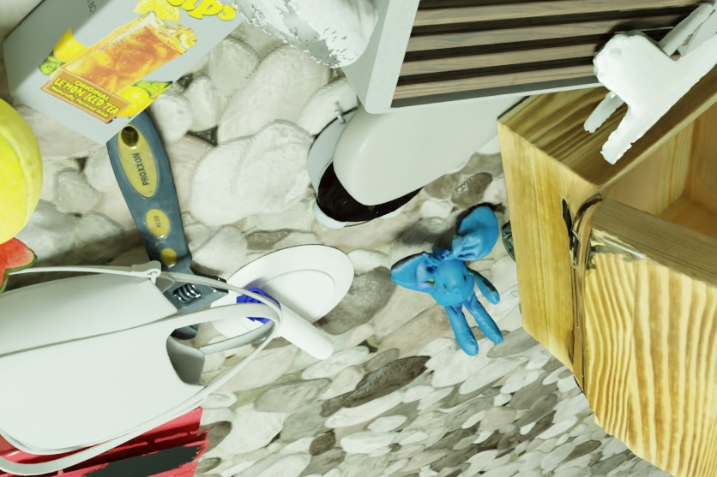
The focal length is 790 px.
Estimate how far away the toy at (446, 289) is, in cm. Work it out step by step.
Edge pixels: (473, 207), (473, 356)
Physical size ≈ 14.2 cm
Size in pixels = 356 - 207 = 149 px
Distance from the camera = focal length × physical size / size in pixels = 790 × 14.2 / 149 = 75.3 cm
